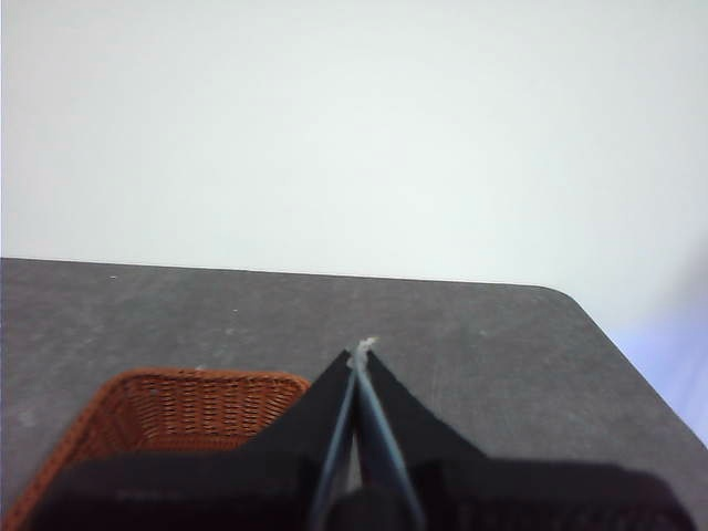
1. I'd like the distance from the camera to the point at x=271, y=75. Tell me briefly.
Approximately 690 millimetres.
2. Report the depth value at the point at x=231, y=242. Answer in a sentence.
The camera is 797 millimetres from the point at x=231, y=242.
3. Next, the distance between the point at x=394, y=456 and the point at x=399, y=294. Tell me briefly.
Approximately 710 millimetres.
